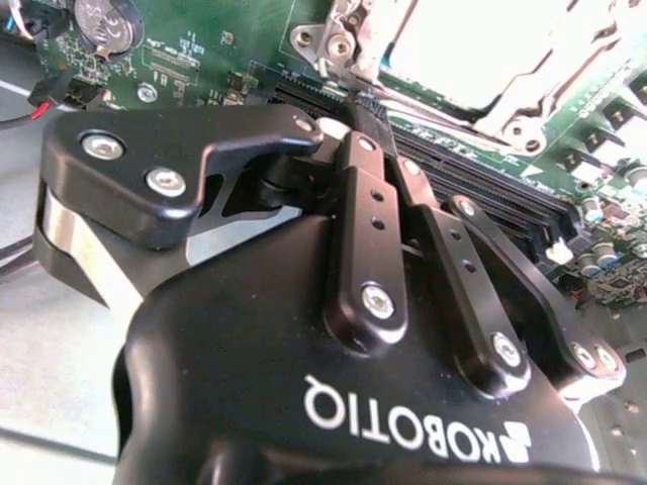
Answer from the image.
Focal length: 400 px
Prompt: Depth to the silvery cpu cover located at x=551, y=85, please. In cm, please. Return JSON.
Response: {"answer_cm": 14.3}

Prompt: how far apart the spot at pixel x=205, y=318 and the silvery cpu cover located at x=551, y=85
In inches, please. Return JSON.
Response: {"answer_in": 5.7}

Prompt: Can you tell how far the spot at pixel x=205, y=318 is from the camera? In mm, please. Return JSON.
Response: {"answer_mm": 65}

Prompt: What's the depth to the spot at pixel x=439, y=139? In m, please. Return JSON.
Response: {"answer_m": 0.172}

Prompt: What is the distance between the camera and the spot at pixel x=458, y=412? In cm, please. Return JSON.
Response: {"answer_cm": 7.3}

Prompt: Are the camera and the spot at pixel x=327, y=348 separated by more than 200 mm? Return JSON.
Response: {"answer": false}

